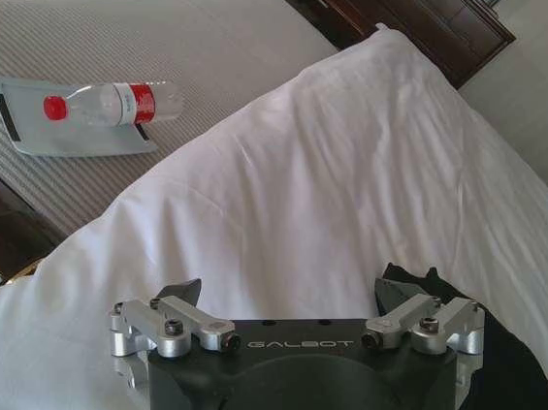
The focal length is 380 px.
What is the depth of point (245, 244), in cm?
34.5
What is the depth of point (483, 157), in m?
1.10
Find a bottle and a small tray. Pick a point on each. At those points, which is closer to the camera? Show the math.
Bottle: pixel (116, 104), depth ≈ 56.1 cm
Small tray: pixel (35, 135), depth ≈ 49.8 cm
Depths: 49.8 < 56.1
Answer: small tray
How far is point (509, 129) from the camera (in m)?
3.15
